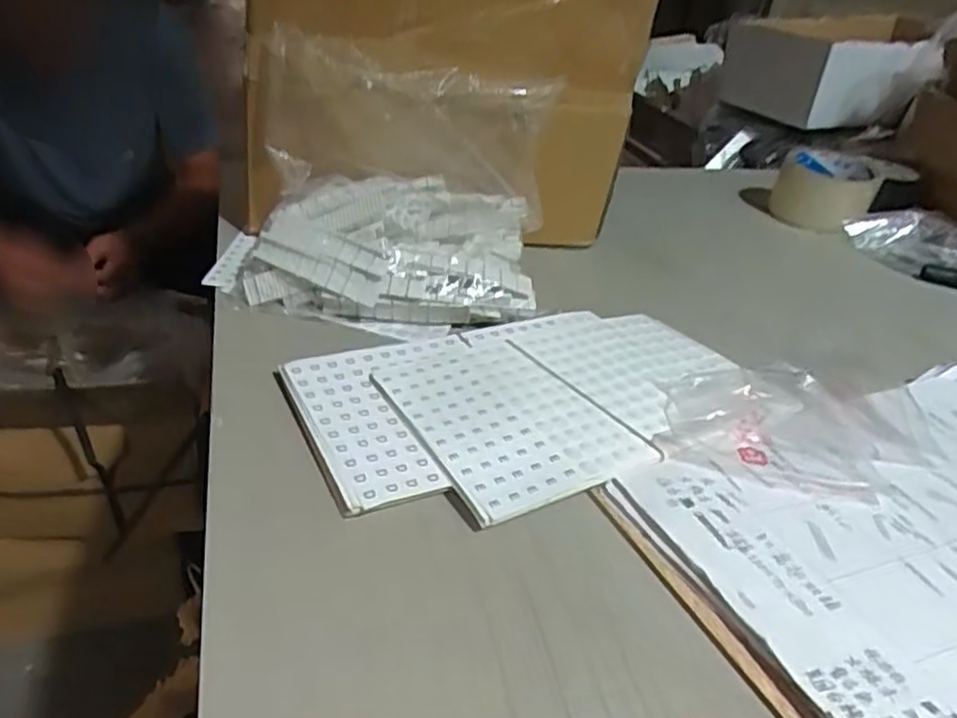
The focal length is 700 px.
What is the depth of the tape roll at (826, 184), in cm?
70.7
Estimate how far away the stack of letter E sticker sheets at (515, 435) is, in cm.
39.3
